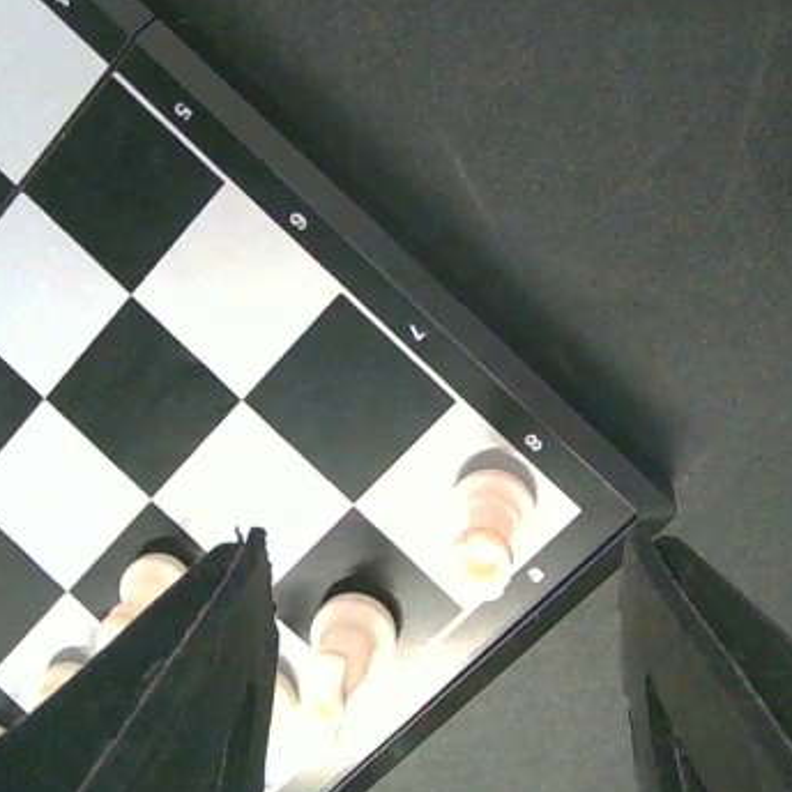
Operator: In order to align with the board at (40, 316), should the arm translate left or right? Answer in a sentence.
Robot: With respect to the fingers, the board at (40, 316) is located on the left.
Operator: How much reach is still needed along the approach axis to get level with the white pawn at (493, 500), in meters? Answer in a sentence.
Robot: In the pointing direction, the distance still to close between the jaws and the white pawn at (493, 500) is 0.064 meters.
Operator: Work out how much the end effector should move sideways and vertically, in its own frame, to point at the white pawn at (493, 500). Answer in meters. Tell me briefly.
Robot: It's 0.010 meters to the right and 0.042 meters down.
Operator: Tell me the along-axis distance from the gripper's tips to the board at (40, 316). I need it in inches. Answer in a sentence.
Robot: Ignoring sideways offset, the board at (40, 316) is ahead of the fingertips along the gripper's axis by 3.7 inches.
